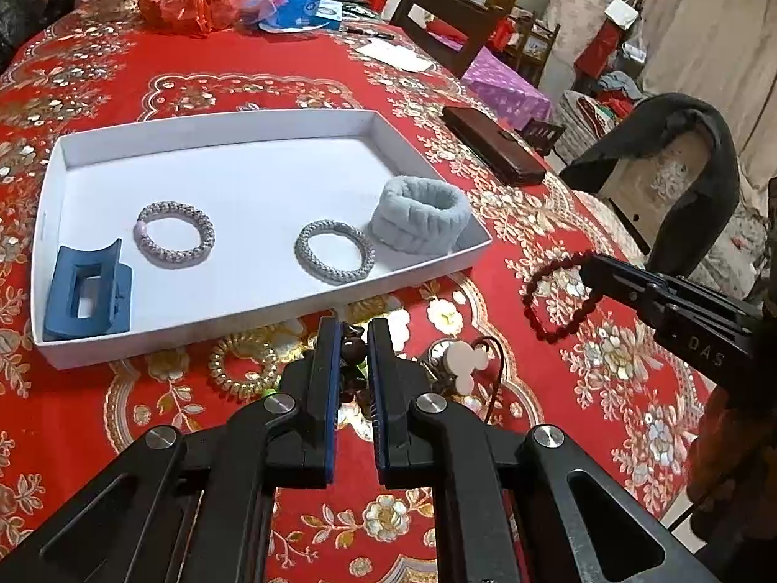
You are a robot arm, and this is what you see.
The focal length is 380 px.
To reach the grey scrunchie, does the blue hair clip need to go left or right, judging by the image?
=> right
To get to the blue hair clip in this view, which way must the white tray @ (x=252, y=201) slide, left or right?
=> left
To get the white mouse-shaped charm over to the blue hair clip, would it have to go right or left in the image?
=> left
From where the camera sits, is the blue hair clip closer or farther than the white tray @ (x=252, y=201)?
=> closer
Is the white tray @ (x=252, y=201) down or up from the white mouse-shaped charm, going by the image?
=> up
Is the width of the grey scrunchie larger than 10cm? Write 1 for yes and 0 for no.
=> 0
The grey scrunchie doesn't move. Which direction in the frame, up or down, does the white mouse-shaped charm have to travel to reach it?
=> up
